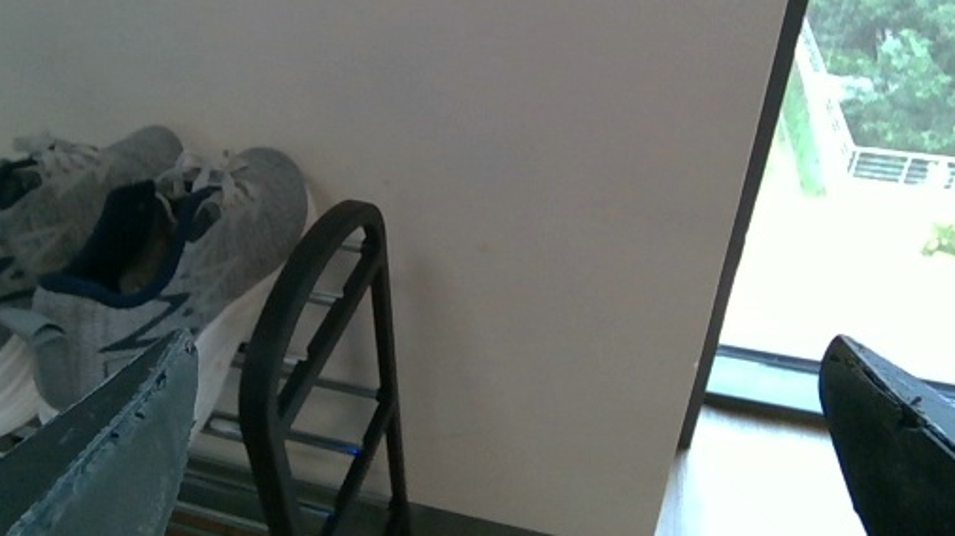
In this wrist-cam shot, is the whole shoe rack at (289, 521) right of the fingers? Yes or no?
no

Tell me the along-axis distance from the gripper's tips to the whole shoe rack. (in cm) A rough figure will do. Write numbers in words.
seventeen centimetres

gripper cam: up or down to line up with the whole shoe rack?
down

